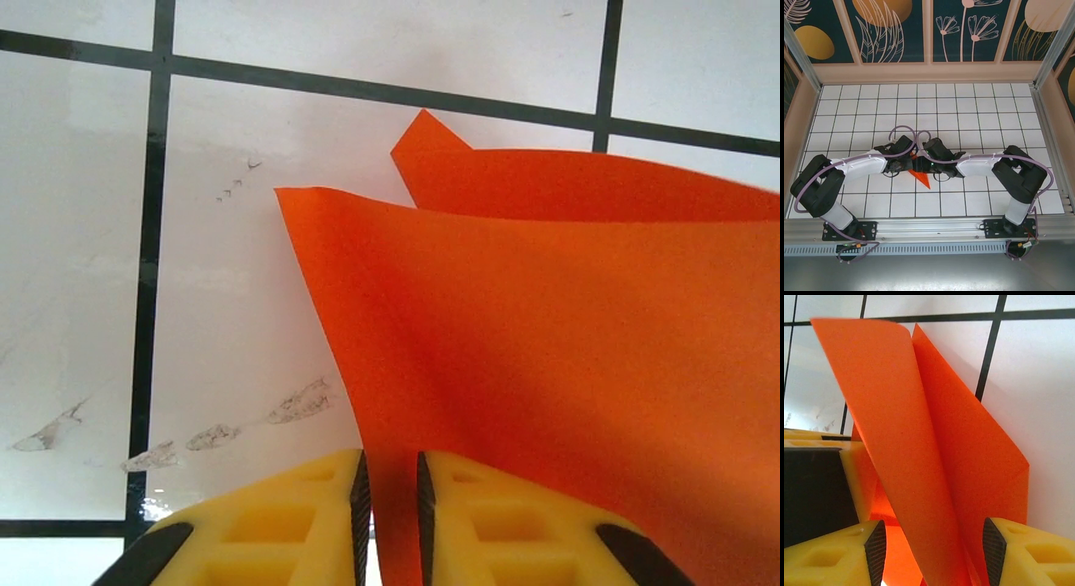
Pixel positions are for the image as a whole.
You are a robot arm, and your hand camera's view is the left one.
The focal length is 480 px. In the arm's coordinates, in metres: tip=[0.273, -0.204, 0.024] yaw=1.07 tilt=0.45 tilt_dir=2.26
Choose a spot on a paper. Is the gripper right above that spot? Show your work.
Paper: at (548, 341)
Spot straight below the gripper: (380, 441)
Offset right in the picture ≈ 0.040 m
Offset up in the picture ≈ 0.022 m
Picture right, in the arm's axes = (cos(yaw), sin(yaw)) = (cos(1.07), sin(1.07)) = (0.480, 0.877)
Picture up, in the arm's axes = (-sin(yaw), cos(yaw)) = (-0.877, 0.480)
Move = offset right * picture right + offset up * picture up = 0.040 * (0.480, 0.877) + 0.022 * (-0.877, 0.480) = (0.000, 0.046) m
Target = tip + move = (0.273, -0.204) + (0.000, 0.046) = (0.273, -0.158) m
Distance to move = sqrt(0.000^2 + 0.046^2) = 0.046 m
Lined up (within 0.02 m)? 0.046 >= 0.02, so no
